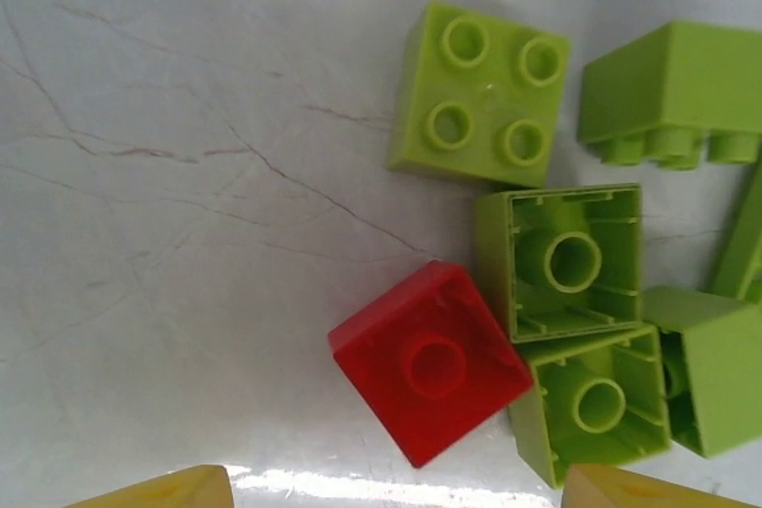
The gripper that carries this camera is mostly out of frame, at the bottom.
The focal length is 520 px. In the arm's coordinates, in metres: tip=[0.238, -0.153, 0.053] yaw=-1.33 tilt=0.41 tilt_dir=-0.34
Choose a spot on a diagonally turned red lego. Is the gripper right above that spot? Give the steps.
Diagonally turned red lego: pixel (429, 361)
Spot straight below the gripper: (360, 420)
Error right in the picture ≈ 0.011 m
Error up in the picture ≈ 0.020 m
Picture right, in the arm's axes = (cos(yaw), sin(yaw)) = (cos(-1.33), sin(-1.33)) = (0.238, -0.971)
Picture up, in the arm's axes = (-sin(yaw), cos(yaw)) = (0.971, 0.238)
Move = error right × picture right + error up × picture up = 0.011 × (0.238, -0.971) + 0.020 × (0.971, 0.238) = (0.022, -0.006) m
Target = tip + move = (0.238, -0.153) + (0.022, -0.006) = (0.260, -0.159) m
Length of the move = √(0.022² + (-0.006)²) = 0.023 m
Lined up (within 0.02 m)? 0.023 ≥ 0.02, so no
